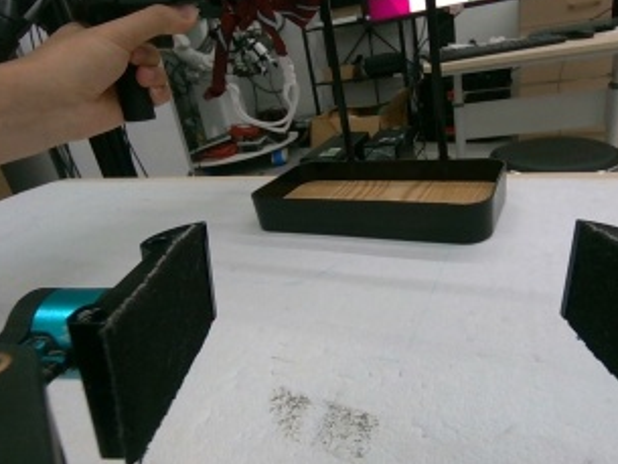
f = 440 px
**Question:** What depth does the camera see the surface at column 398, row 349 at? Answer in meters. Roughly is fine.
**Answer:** approx. 0.22 m

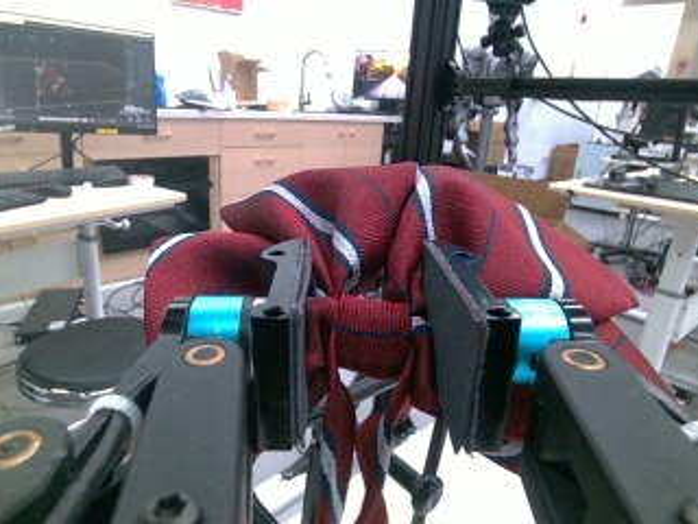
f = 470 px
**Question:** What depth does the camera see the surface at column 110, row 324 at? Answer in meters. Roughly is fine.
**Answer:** approx. 1.06 m

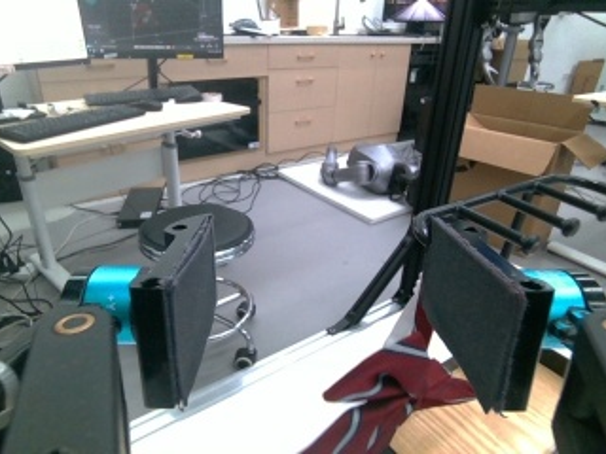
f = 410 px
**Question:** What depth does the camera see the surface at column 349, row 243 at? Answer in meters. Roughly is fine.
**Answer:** approx. 1.98 m

